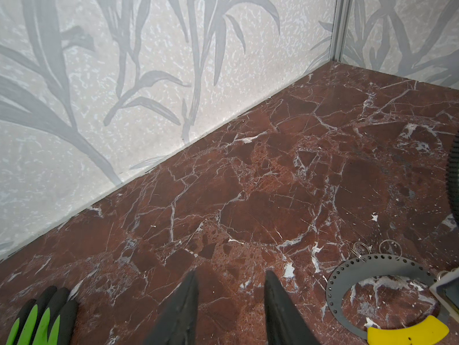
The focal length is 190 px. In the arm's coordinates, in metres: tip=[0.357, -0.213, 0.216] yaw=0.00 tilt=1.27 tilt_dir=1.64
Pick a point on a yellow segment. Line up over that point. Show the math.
Yellow segment: at (431, 331)
Where the gripper would land: (262, 342)
Gap right in the picture ≈ 0.185 m
Gap up in the picture ≈ 0.003 m
Picture right, in the arm's axes = (cos(yaw), sin(yaw)) = (cos(0.00), sin(0.00)) = (1.000, 0.000)
Picture up, in the arm's axes = (-sin(yaw), cos(yaw)) = (0.000, 1.000)
Move = gap right × picture right + gap up × picture up = 0.185 × (1.000, 0.000) + 0.003 × (0.000, 1.000) = (0.185, 0.003) m
New position = tip + move = (0.357, -0.213) + (0.185, 0.003) = (0.542, -0.210) m
Distance to move = √(0.185² + 0.003²) = 0.185 m
Lined up already (within 0.02 m)? 0.185 ≥ 0.02, so no
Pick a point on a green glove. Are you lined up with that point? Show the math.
Green glove: at (50, 328)
Where the gripper would land: (262, 342)
Gap right in the picture ≈ -0.304 m
Gap up in the picture ≈ 0.021 m
Picture right, in the arm's axes = (cos(yaw), sin(yaw)) = (cos(0.00), sin(0.00)) = (1.000, 0.000)
Picture up, in the arm's axes = (-sin(yaw), cos(yaw)) = (0.000, 1.000)
Move = gap right × picture right + gap up × picture up = -0.304 × (1.000, 0.000) + 0.021 × (0.000, 1.000) = (-0.304, 0.021) m
New position = tip + move = (0.357, -0.213) + (-0.304, 0.021) = (0.053, -0.192) m
Distance to move = √((-0.304)² + 0.021²) = 0.305 m
Lined up (within 0.02 m)? 0.305 ≥ 0.02, so no
